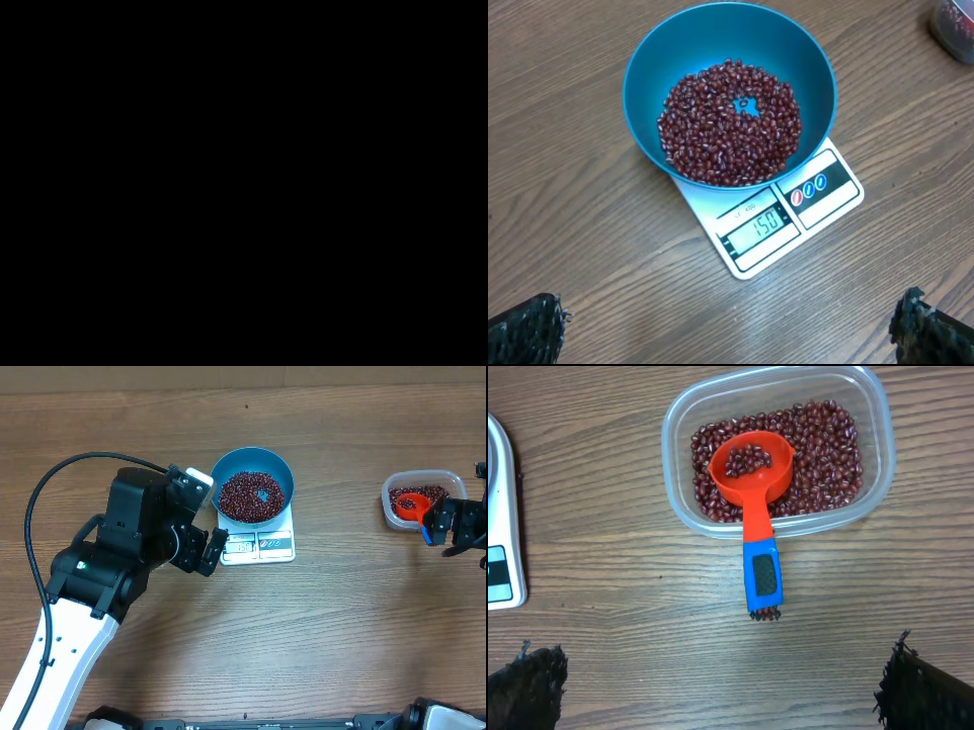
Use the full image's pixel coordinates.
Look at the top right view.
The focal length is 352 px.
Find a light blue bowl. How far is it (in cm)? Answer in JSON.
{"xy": [729, 94], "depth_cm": 33.7}
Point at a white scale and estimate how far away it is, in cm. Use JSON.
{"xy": [766, 224], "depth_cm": 33.1}
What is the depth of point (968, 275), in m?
0.338
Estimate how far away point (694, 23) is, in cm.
30.5
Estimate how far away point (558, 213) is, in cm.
34.8
